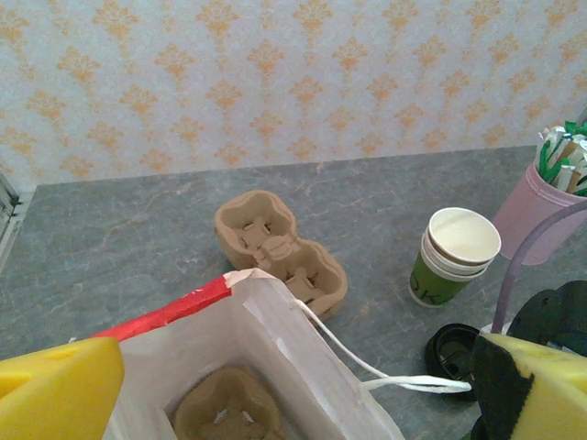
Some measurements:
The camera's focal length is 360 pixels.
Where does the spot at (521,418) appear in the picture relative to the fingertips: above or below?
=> below
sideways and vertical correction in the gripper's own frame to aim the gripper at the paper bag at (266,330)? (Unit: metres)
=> left by 0.022 m, down by 0.133 m
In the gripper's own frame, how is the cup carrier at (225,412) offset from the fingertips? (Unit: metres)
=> left by 0.081 m, down by 0.324 m, forward by 0.217 m
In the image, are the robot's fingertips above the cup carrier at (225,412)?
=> yes
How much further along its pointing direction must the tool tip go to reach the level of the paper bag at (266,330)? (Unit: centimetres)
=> 15.3 cm
